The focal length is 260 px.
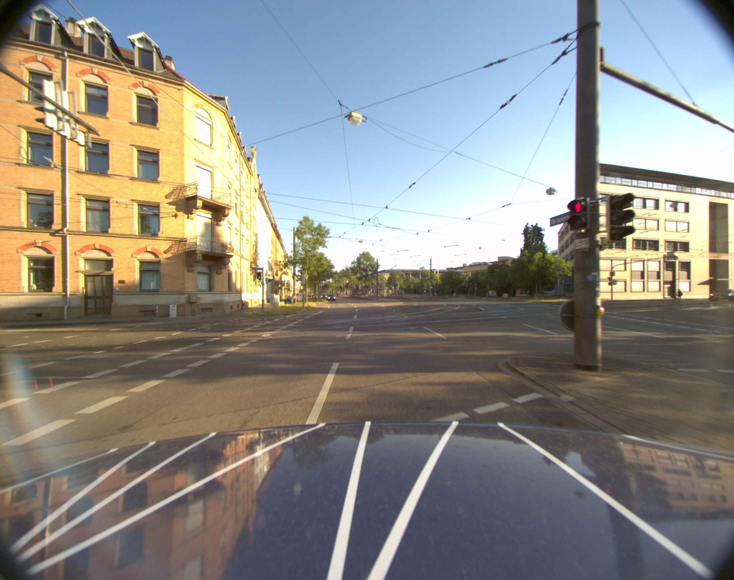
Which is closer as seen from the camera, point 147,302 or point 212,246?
point 147,302

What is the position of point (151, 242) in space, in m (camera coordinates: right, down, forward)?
(-13.53, -3.11, 16.06)

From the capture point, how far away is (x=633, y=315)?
17866mm

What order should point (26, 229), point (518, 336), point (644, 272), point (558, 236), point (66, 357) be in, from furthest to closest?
1. point (644, 272)
2. point (26, 229)
3. point (518, 336)
4. point (66, 357)
5. point (558, 236)

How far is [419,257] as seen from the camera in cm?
2911

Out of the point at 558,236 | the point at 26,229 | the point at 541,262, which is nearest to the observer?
the point at 558,236

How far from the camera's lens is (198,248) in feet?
58.2

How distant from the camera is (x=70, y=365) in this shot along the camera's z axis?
632cm

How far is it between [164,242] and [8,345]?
29.3ft

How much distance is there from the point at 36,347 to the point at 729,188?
95669mm

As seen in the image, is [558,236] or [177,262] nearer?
[558,236]

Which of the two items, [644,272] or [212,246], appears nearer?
[212,246]

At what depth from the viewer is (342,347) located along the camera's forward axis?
7.84 meters

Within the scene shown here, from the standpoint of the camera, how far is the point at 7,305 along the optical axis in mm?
13659

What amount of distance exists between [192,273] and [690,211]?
7723cm

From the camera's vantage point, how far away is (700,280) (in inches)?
1860

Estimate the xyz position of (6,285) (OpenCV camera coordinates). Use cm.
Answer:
(-1915, -36, 1364)

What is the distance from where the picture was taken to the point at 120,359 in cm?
678

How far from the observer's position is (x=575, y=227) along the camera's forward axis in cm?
454

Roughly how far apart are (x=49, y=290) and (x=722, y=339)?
31582 millimetres

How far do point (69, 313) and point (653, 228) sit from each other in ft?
241

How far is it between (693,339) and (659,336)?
82cm

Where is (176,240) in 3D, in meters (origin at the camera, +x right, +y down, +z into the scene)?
(-12.26, -3.34, 16.48)
